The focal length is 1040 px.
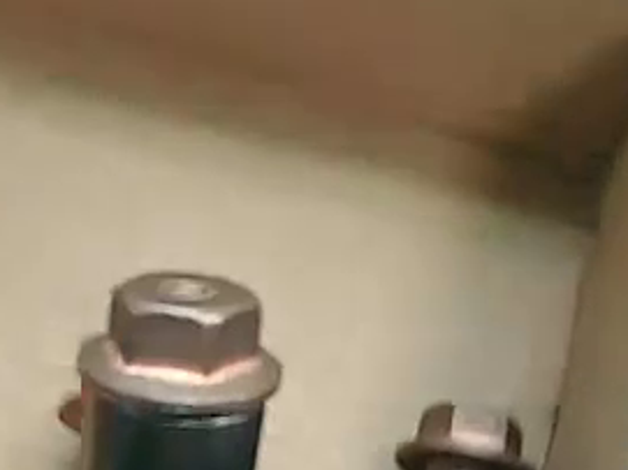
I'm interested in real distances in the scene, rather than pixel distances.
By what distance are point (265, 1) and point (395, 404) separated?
0.075 metres

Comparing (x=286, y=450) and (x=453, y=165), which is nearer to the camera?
(x=286, y=450)

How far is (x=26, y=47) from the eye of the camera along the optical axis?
218 millimetres

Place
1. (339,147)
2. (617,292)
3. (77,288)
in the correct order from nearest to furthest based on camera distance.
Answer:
(617,292) → (77,288) → (339,147)

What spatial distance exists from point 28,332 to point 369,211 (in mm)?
67

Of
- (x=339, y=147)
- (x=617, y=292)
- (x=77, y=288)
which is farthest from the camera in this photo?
(x=339, y=147)

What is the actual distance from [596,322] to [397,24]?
0.062 metres

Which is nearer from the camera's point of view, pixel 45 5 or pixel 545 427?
pixel 545 427

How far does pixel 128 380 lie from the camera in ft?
0.334

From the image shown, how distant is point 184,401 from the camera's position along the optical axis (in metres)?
0.100

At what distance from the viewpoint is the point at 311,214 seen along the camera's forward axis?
0.198 meters

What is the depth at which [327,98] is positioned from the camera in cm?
21.0

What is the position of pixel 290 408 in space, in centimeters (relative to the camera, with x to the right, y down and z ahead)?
(-0.4, 2.9, 17.5)

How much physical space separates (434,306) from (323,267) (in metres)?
0.021

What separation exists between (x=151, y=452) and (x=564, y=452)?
7.9cm

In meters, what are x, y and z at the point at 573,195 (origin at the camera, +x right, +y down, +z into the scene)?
(0.048, -0.007, 0.203)

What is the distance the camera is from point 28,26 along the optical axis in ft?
0.714

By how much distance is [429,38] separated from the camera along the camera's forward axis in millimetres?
189

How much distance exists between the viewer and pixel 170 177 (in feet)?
0.661

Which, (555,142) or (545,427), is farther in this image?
(555,142)

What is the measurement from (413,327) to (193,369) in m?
0.088

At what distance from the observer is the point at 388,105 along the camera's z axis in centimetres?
20.6

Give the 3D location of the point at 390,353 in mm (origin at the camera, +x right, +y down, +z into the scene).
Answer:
(13, 21, 182)
